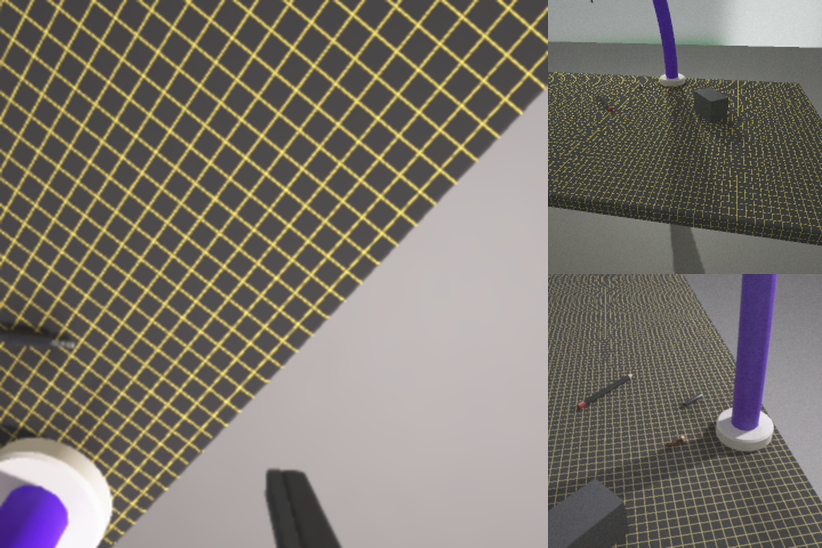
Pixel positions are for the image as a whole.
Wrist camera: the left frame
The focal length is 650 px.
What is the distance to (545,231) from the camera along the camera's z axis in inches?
41.37

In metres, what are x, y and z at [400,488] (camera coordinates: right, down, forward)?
(0.225, 0.396, 1.192)

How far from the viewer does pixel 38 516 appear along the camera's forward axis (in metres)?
0.358

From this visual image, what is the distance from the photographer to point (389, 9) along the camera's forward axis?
1.042ft

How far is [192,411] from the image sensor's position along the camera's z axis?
1.249 feet

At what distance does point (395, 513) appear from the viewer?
3.960 ft

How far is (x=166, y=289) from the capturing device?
0.360 meters

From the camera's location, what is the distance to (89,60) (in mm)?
330

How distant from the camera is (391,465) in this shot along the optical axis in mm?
1179

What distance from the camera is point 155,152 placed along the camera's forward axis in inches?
13.39
